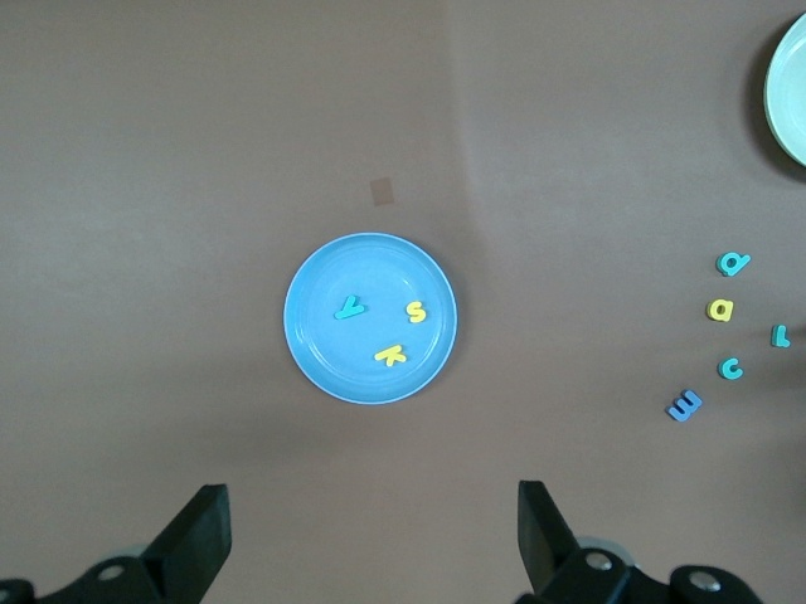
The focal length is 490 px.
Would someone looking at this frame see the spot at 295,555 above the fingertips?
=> No.
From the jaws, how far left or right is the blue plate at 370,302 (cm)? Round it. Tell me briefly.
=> My estimate is 3 centimeters to the left.
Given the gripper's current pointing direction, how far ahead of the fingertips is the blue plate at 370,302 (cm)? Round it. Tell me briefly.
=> Approximately 41 centimeters.
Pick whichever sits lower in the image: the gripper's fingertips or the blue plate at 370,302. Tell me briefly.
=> In the image, the gripper's fingertips appear lower than the blue plate at 370,302.
